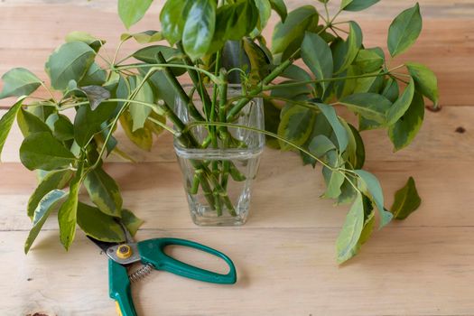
From the camera, how far is the teal shear handle located at (181, 267)? (Unit: meters) Roughly is fine.
Its depth is about 1.06m.
Tell me the distance from the camera to the thin green stem located at (258, 131). (Unit: meters) Roughly is fine.
It's about 0.99m away.
What's the depth of the transparent glass vase located at (221, 162) in this frame? (Unit: meters) Roughly is fine.
Somewhere near 1.06m.
Compute the norm of the vector from the teal shear handle located at (181, 267) to the yellow-green leaf located at (69, 211). (Unit: meters) Roughly is fine.
The distance is about 0.16m.
